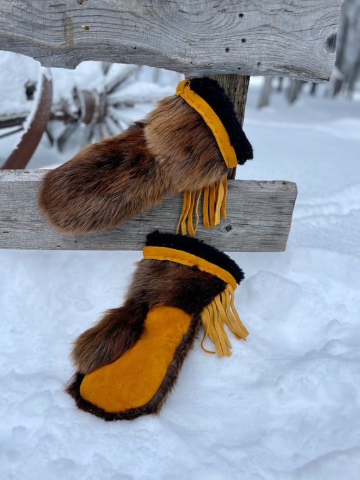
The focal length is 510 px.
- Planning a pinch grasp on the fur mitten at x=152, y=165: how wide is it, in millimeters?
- 183 mm
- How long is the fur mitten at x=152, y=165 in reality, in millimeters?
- 330 mm
